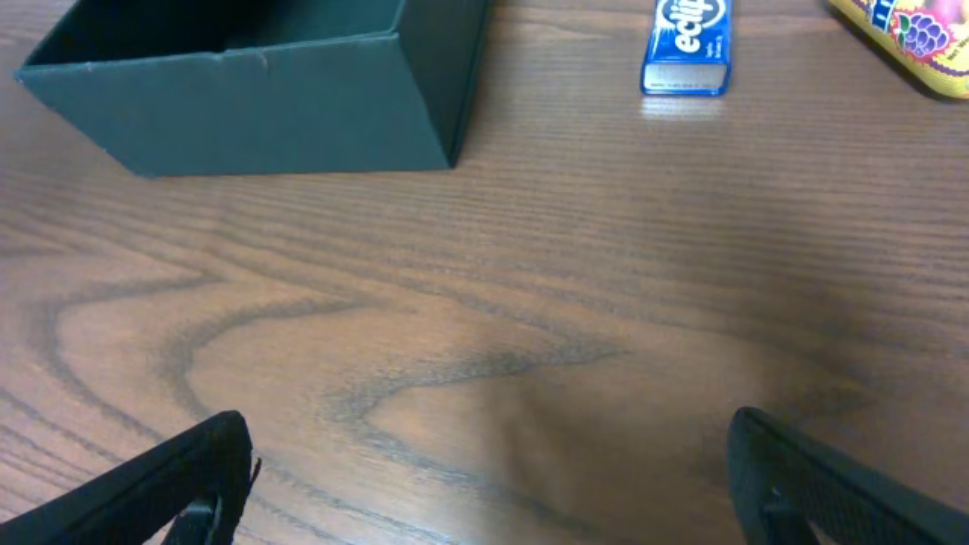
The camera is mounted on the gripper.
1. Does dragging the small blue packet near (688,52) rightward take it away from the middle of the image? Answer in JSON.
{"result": "yes"}
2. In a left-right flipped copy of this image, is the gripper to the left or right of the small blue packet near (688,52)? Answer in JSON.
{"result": "right"}
